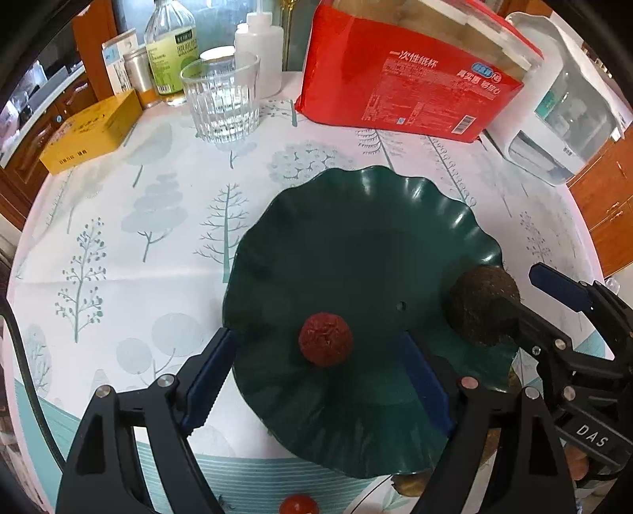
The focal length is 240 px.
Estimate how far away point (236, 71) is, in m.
0.161
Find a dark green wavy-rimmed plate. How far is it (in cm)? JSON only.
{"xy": [356, 222], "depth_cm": 19.3}
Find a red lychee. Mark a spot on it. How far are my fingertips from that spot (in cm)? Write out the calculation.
Where the fingertips would meet: pixel (314, 331), depth ~ 13.1 cm
Red lychee: pixel (325, 339), depth ~ 13.7 cm
Forward = object depth - fingertip depth = 13.7 - 13.1 = 0.6 cm
Right of the fingertips ~ 0.6 cm
Down from the fingertips ~ 0.7 cm
Straight-line distance = sqrt(forward**2 + right**2 + down**2) = sqrt(0.6**2 + 0.6**2 + 0.7**2) = 1.1 cm
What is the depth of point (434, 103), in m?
0.212
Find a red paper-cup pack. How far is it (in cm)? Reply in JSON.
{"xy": [412, 75], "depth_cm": 17.3}
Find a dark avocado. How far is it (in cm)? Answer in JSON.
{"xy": [484, 305], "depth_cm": 13.1}
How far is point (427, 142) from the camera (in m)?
0.269
